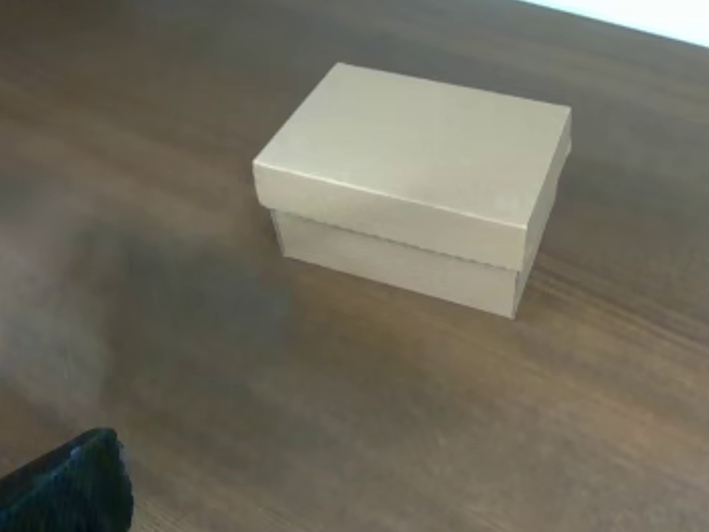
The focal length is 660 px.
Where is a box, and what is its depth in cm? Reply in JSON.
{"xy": [409, 164], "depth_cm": 45.3}
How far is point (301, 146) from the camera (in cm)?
46.7
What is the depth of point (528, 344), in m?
0.471
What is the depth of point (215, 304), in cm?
49.8
